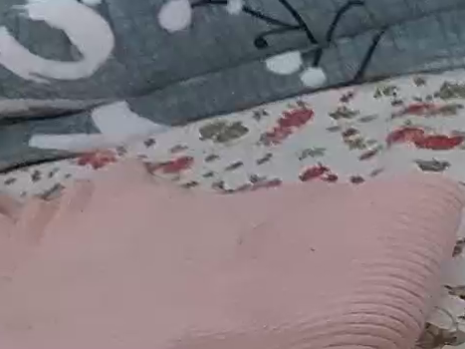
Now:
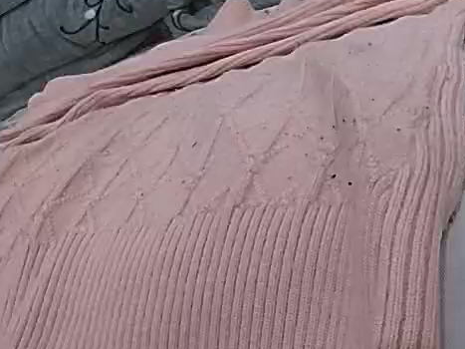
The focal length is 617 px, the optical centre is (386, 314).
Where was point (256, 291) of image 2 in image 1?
out of view
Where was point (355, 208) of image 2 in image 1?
out of view
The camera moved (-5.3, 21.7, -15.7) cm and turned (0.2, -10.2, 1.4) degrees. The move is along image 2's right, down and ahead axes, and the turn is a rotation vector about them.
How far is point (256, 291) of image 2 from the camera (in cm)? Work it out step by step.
Same point in image 1: out of view, so can't triangulate
Depth ≈ 15.0 cm
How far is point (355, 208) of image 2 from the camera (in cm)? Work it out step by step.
Same point in image 1: out of view, so can't triangulate
Depth ≈ 15.0 cm
